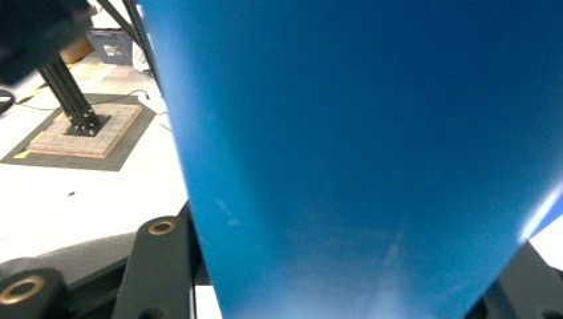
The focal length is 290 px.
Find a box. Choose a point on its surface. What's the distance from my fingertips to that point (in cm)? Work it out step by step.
Where the fingertips would meet: pixel (303, 175), depth ≈ 11.2 cm
Box: pixel (112, 43), depth ≈ 193.2 cm
Forward = object depth − fingertip depth = 193.2 − 11.2 = 182.0 cm
Right of the fingertips ≈ -114.8 cm
Down from the fingertips ≈ -78.7 cm
Straight-line distance = √(forward² + right² + down²) = √(182.0² + (-114.8)² + (-78.7)²) = 229.1 cm
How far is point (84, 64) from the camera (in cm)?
206.8
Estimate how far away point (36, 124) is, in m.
1.602
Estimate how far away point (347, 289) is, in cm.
6.6
